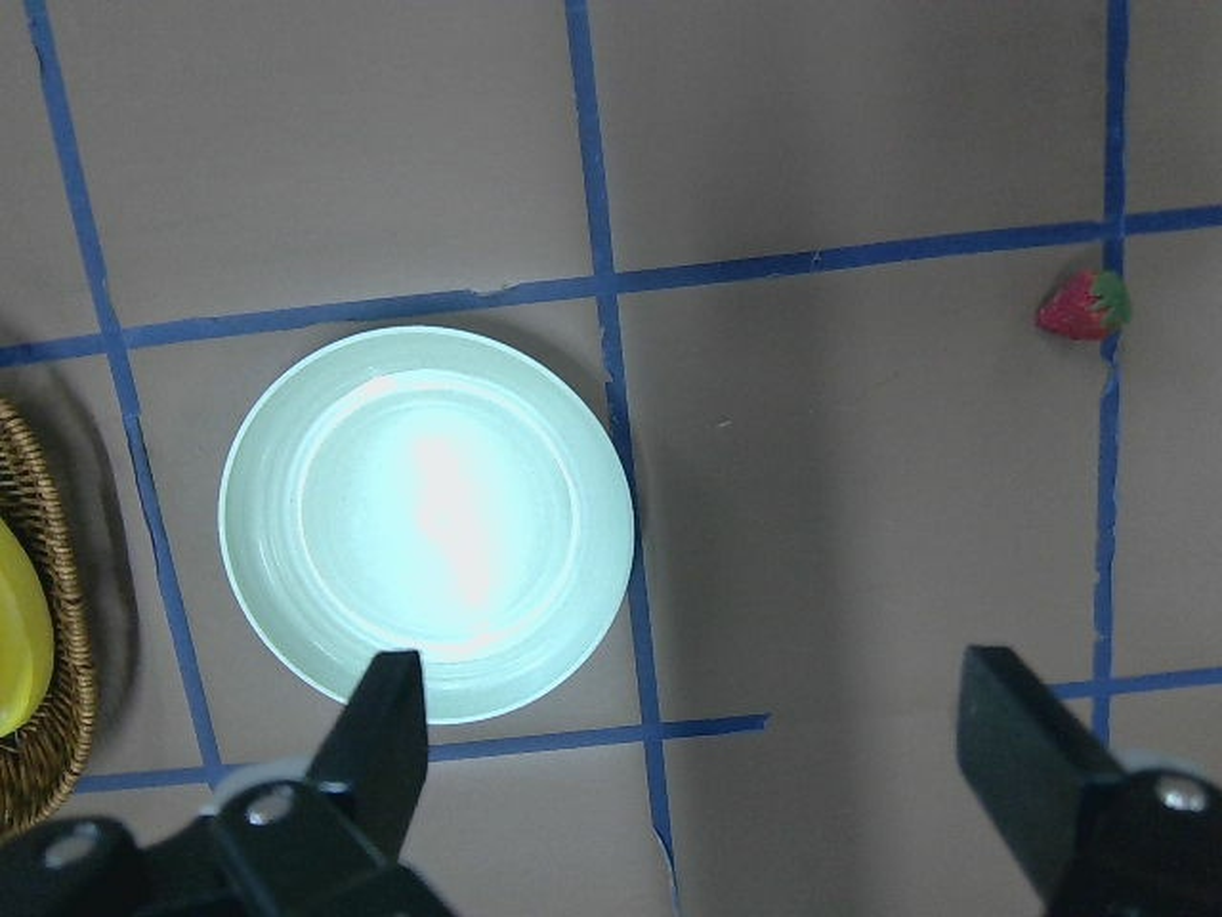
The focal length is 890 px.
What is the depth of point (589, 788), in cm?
48.5
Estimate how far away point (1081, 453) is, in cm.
44.1
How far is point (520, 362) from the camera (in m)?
0.409
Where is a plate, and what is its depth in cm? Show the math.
Position in the image: (426, 491)
Opposite edges: (225, 473), (629, 570)
Size in the image = √((629 - 225)² + (570 - 473)²) = 415 px
True size ≈ 19.7 cm
Depth = focal length × true size / size in the image = 890 × 19.7 / 415 = 42.2 cm
